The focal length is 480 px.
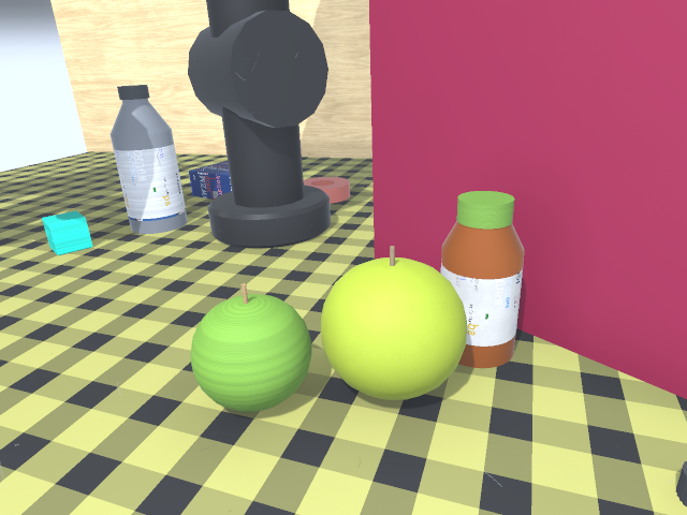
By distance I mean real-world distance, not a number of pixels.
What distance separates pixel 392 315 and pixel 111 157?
984 mm

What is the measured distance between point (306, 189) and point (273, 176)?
77 mm

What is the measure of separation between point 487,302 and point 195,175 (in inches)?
20.06

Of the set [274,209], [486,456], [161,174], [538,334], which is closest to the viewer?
[486,456]

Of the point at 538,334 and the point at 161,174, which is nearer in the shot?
the point at 538,334

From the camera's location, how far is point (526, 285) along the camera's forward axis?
1.003 feet

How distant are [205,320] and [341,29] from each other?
71.6 centimetres

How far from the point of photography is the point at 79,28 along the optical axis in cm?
100.0

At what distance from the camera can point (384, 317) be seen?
224 millimetres

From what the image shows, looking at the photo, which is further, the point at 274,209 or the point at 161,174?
the point at 161,174

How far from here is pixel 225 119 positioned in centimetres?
47.0

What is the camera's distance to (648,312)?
0.25 m

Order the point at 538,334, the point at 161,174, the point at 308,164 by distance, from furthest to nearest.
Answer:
the point at 308,164 → the point at 161,174 → the point at 538,334

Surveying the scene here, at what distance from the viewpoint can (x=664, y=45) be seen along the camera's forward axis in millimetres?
216

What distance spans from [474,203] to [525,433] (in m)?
0.12

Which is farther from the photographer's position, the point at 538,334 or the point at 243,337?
the point at 538,334

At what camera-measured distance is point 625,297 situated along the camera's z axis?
0.26 m

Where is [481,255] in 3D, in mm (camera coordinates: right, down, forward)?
(73, -1, 258)

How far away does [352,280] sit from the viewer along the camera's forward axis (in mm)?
244

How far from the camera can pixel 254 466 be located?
0.22 meters

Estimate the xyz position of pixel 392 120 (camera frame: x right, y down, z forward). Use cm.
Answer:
(3.6, -10.1, 35.6)

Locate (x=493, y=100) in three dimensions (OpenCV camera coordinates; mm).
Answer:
(89, -94, 288)

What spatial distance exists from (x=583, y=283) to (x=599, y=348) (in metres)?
0.04
